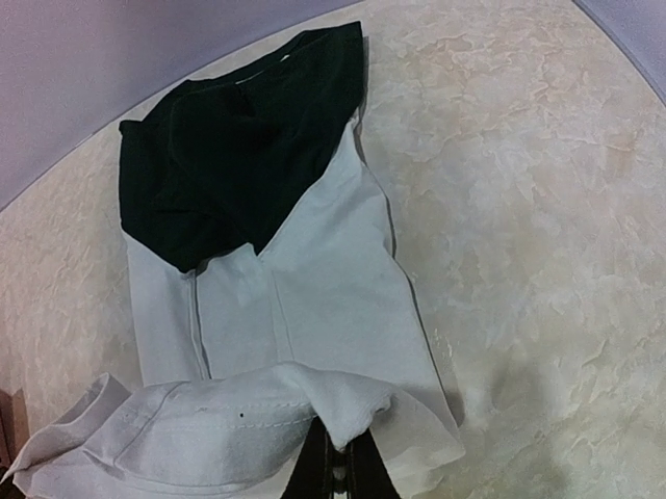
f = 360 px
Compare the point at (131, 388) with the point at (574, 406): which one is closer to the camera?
The point at (574, 406)
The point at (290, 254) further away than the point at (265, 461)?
Yes
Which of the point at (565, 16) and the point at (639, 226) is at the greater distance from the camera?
The point at (565, 16)
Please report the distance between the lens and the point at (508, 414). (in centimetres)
20.3 cm
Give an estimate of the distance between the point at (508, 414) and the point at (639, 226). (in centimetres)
18.1 cm
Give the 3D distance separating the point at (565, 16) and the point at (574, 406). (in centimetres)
40.4 cm
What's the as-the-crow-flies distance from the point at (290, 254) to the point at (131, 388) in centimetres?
21.0 cm
